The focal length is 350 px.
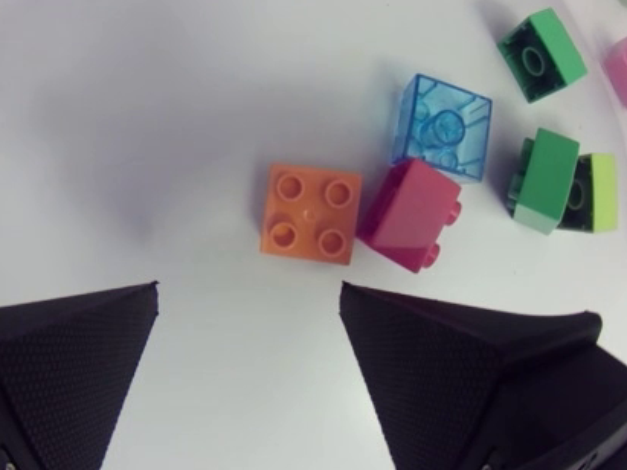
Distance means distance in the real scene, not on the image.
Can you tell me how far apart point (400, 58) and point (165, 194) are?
4.52 inches

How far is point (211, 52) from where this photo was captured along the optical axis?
12.8cm

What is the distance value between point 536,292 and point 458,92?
0.100m

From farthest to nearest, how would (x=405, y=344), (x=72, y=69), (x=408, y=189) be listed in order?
(x=72, y=69)
(x=408, y=189)
(x=405, y=344)

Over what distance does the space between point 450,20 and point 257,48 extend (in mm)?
91

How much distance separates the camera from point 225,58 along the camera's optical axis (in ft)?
0.422

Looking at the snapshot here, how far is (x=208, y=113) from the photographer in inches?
5.15

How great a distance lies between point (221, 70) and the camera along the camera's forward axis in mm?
129

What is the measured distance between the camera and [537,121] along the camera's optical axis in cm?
13.3

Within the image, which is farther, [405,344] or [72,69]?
[72,69]

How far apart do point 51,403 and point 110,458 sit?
0.159 meters

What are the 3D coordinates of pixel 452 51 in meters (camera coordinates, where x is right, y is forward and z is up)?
(0.065, 0.130, 0.078)

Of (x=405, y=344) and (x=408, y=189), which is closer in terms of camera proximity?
(x=405, y=344)

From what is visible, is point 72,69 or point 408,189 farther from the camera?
point 72,69

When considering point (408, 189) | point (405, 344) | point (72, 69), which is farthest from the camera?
point (72, 69)

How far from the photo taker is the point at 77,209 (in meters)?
0.133

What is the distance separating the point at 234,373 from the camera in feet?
0.464

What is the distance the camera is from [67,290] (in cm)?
13.7

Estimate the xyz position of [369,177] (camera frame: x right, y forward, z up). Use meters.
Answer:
(0.023, 0.134, 0.022)

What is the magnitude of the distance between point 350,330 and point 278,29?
121 millimetres

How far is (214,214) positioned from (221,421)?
98mm

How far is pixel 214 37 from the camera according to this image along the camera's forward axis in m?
0.128

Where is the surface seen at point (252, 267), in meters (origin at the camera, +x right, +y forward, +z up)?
(-0.024, 0.137, -0.013)
